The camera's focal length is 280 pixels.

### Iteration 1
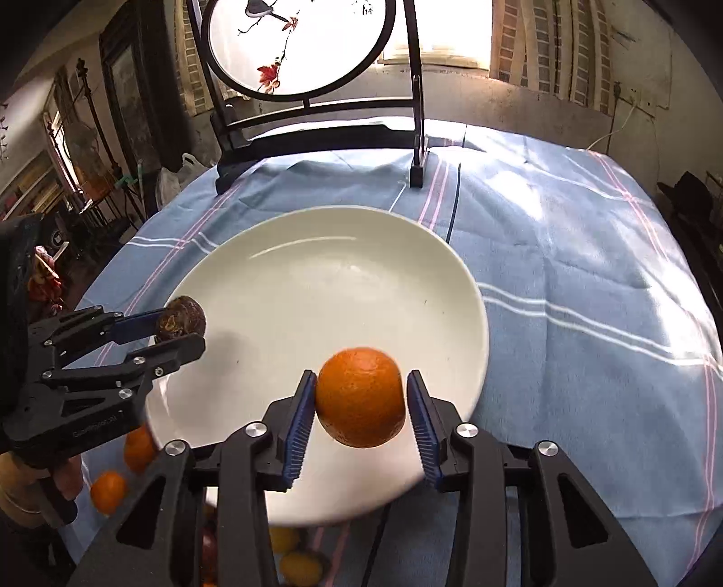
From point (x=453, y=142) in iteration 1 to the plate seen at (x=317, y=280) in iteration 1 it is 380 mm.

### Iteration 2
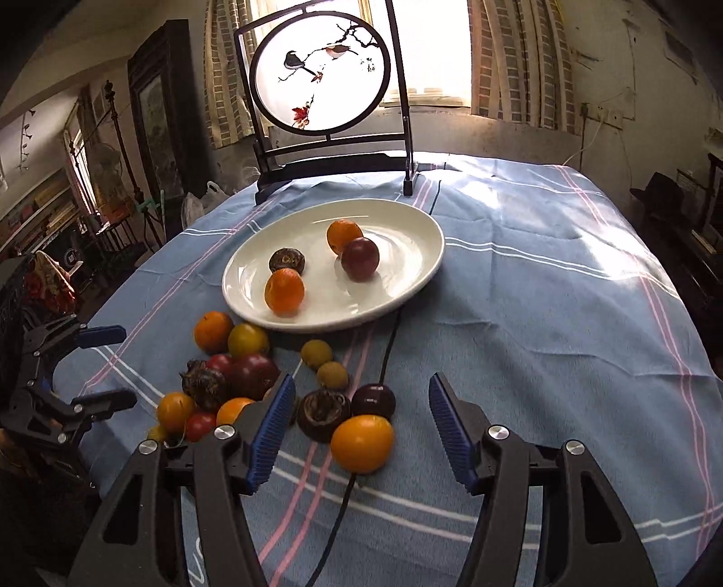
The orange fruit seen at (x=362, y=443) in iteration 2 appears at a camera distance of 144 mm.

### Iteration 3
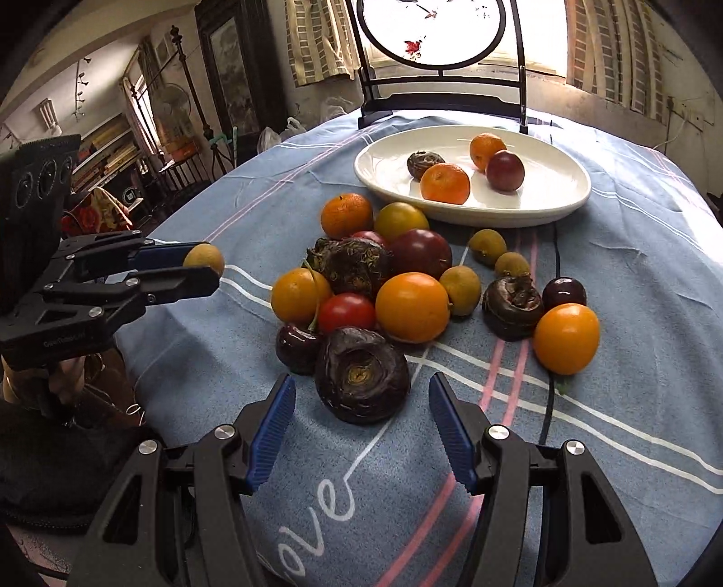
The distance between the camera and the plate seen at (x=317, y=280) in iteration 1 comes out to 236 mm.
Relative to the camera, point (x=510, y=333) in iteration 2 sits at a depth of 216 mm.

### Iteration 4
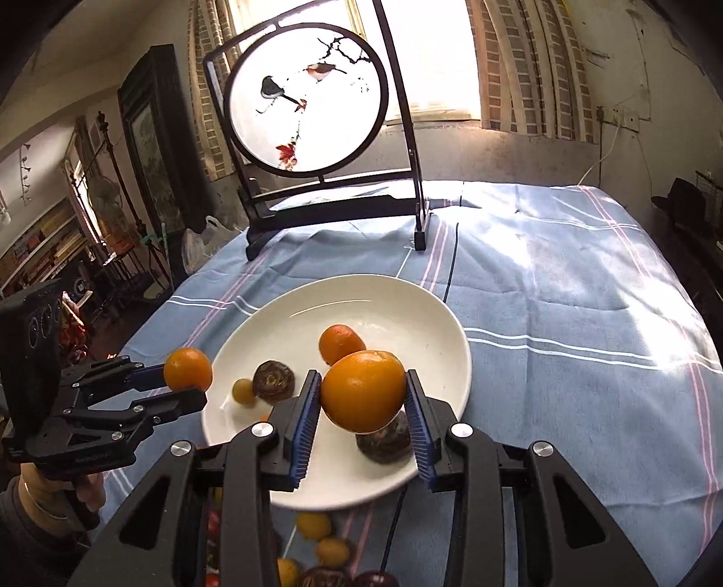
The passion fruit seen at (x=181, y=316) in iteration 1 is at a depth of 157 mm.
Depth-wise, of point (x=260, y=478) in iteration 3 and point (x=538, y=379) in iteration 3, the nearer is point (x=260, y=478) in iteration 3.
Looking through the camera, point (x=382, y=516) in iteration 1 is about 125 mm away.
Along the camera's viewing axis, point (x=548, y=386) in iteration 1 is 156 mm out.
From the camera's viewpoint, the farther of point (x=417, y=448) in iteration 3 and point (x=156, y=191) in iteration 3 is point (x=156, y=191) in iteration 3.
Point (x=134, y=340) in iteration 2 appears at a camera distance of 283 mm.
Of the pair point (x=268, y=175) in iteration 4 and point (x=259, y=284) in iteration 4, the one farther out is point (x=268, y=175) in iteration 4.
